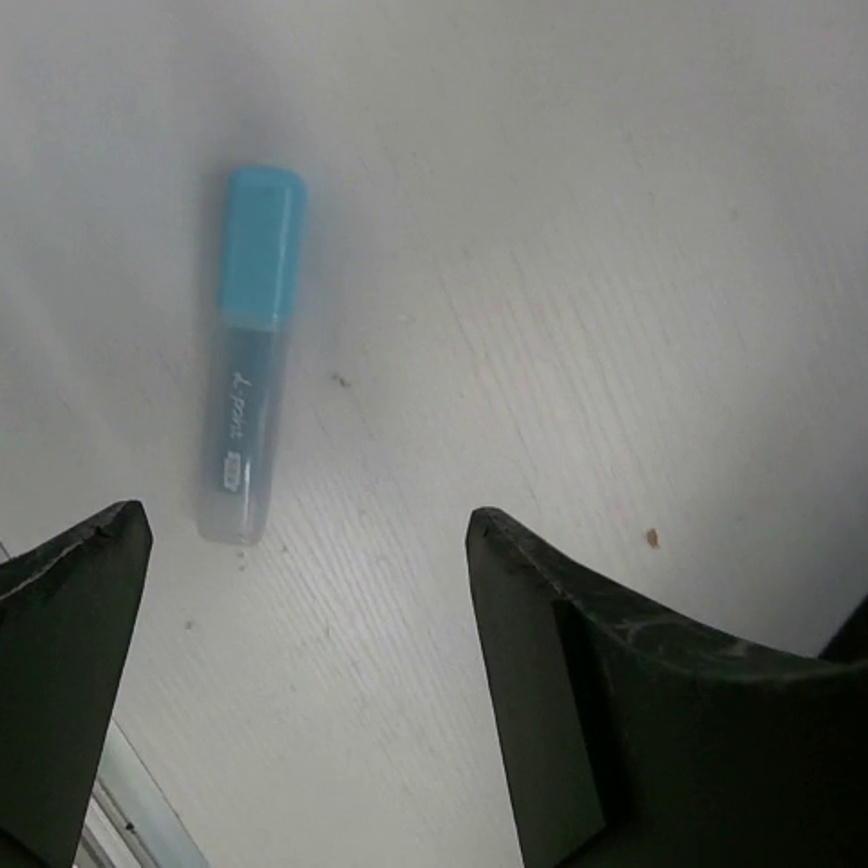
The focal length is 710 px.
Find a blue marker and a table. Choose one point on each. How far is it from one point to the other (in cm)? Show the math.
Blue marker: at (246, 362), depth ≈ 21.7 cm
Table: at (633, 254), depth ≈ 21.7 cm
Offset across the image ≈ 12.4 cm
Depth offset = 21.7 - 21.7 = 0.0 cm
Straight-line distance = √(offset across the image² + depth offset²) = √(12.4² + 0.0²) = 12.4 cm
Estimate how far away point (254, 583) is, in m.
0.253
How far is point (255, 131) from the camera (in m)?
0.213
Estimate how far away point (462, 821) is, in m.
0.275
